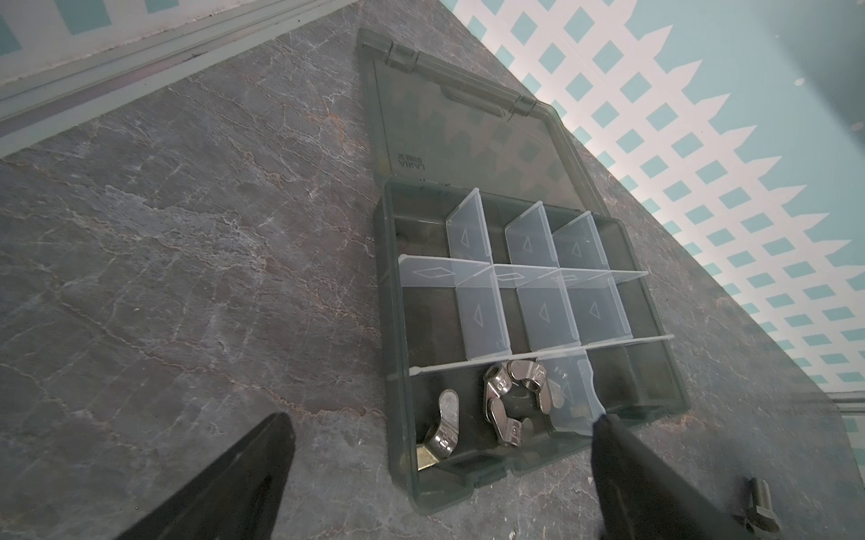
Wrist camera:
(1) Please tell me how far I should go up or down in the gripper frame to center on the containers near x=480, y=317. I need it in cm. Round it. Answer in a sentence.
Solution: The TCP, moving up or down in gripper coordinates to center on the containers near x=480, y=317, needs to go 5 cm down.
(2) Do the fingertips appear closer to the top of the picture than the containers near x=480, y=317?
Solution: No.
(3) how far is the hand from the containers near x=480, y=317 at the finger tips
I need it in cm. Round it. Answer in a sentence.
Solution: The containers near x=480, y=317 sits 14 cm from the gripper's fingertips.
